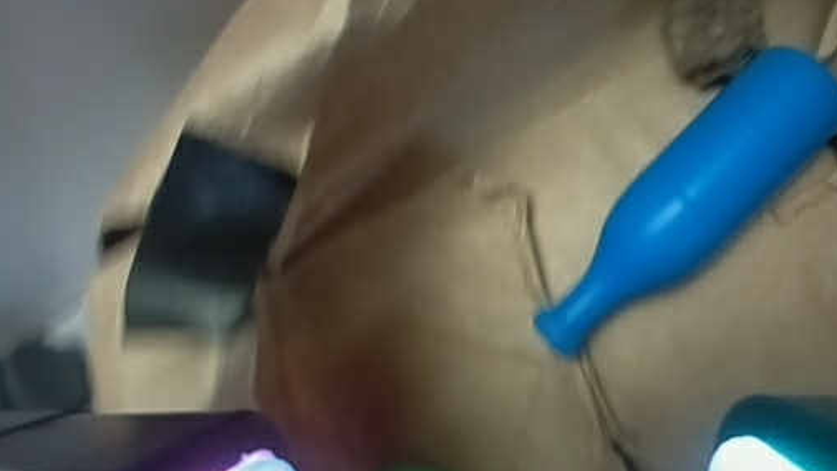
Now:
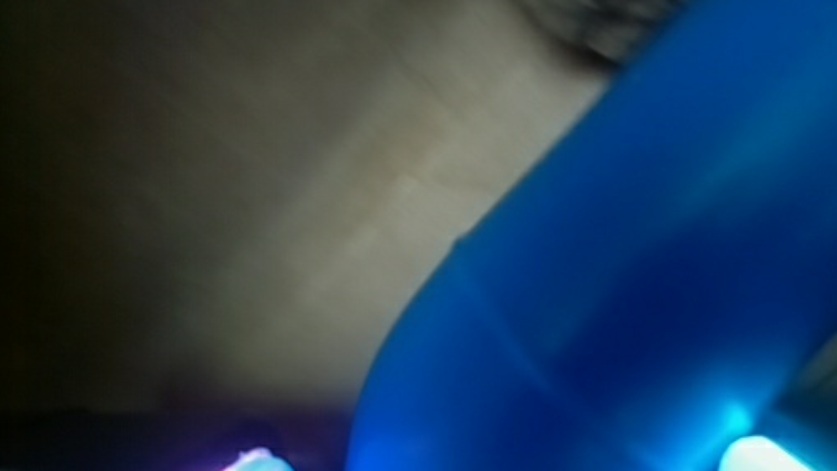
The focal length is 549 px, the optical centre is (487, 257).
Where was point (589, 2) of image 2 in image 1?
[690, 68]
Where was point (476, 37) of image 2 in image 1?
[642, 66]
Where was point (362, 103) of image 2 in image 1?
[588, 77]
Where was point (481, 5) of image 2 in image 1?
[648, 54]
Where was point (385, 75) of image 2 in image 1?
[601, 69]
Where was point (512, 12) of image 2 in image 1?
[660, 60]
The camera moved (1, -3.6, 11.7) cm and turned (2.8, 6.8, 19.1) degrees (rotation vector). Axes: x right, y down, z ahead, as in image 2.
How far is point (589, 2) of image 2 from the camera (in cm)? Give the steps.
Match in image 1: (690, 68)
Lens distortion: small
Without the rotation = (690, 68) rotated by (-2.8, -6.8, -19.1) degrees = (553, 59)
Parallax in y = 59 - 2 = 57 px
Pixels from centre = 59 - 257 = -198 px
Depth = (focal length × move down - pixels from centre × move ahead) / parallax = (549 × (-3.6) - (-198) × 11.7) / 57 = (-1976.4 - (-2316.6)) / 57 = 340.2 / 57 = 6.0 cm
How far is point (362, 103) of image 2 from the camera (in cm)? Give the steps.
Match in image 1: (588, 77)
Lens distortion: small
Without the rotation = (588, 77) rotated by (-2.8, -6.8, -19.1) degrees = (464, 95)
Parallax in x = 464 - 362 = 102 px
Pixels from centre = 464 - 487 = -23 px
Depth = (focal length × move right - pixels from centre × move ahead) / parallax = (549 × 1 - (-23) × 11.7) / 102 = (549 - (-269.1)) / 102 = 818.1 / 102 = 8.0 cm
